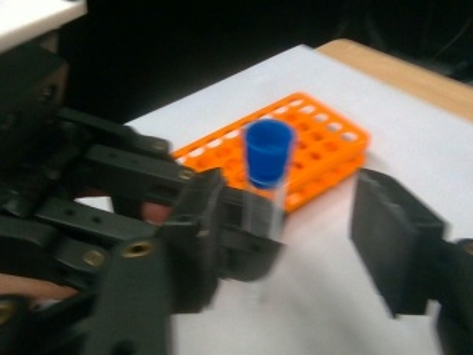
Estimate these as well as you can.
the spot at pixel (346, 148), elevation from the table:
0.047 meters
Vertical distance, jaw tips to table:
0.183 meters
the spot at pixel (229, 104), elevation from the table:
0.000 meters
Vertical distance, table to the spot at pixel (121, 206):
0.154 meters
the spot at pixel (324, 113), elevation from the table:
0.048 meters
